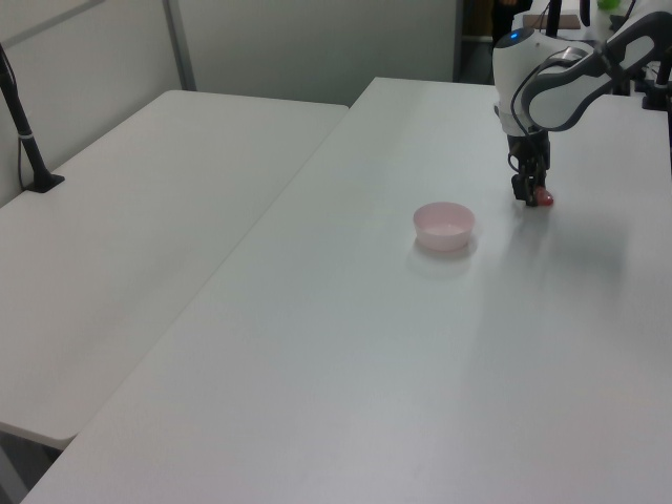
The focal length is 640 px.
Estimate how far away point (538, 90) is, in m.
1.026
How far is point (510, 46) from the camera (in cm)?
108.8
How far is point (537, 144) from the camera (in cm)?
120.2
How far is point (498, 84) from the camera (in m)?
1.146
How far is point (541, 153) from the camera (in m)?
1.216
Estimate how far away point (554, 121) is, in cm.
103.4
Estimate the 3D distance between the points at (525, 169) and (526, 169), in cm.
0.2
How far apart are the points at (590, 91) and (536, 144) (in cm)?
21.7
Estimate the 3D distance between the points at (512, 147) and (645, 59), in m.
0.324
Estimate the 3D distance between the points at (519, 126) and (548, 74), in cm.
15.2
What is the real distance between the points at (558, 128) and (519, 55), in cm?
14.8
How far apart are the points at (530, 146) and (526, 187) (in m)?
0.081
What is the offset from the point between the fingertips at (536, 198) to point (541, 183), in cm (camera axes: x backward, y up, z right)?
0.3, 3.2, 1.0
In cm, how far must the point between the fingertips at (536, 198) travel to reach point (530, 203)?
4.2
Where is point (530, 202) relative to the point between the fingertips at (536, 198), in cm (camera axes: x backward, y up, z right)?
3.7, -0.9, -2.2
